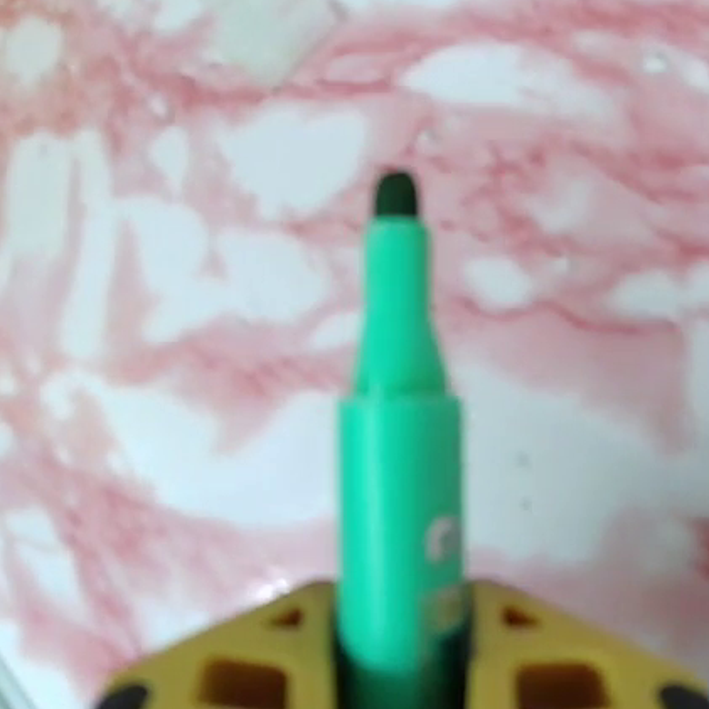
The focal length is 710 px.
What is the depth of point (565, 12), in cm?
20.0
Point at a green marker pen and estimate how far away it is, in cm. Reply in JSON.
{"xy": [401, 605], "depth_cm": 7.3}
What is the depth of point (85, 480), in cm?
20.8
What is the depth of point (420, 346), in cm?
8.3
